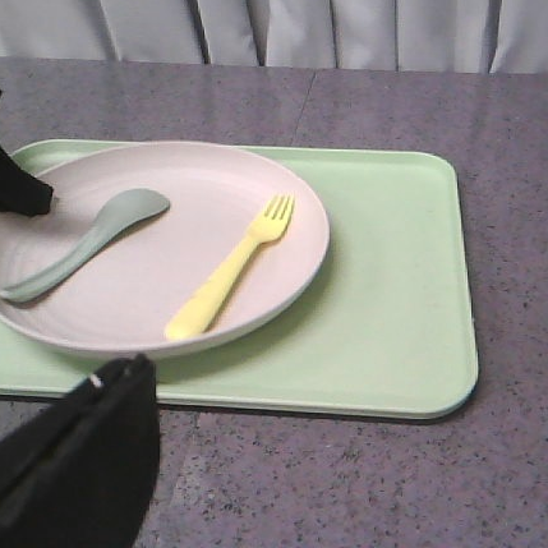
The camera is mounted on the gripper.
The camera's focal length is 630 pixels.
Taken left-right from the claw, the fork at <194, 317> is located 3.7 in to the left.
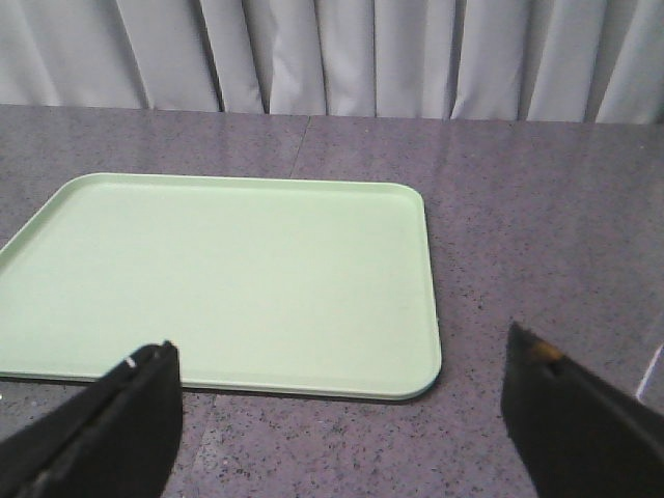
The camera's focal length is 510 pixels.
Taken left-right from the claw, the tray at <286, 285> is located 1.6 in to the left.
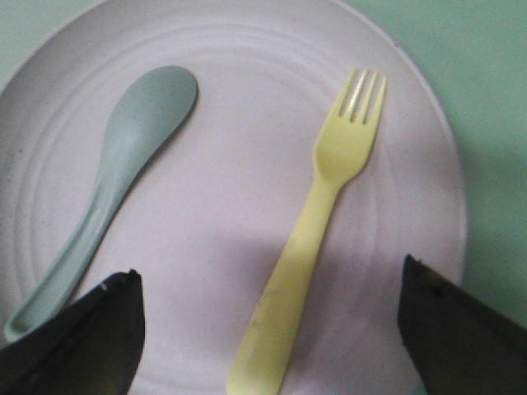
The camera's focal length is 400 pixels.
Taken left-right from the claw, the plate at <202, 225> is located 1.3 in to the left.
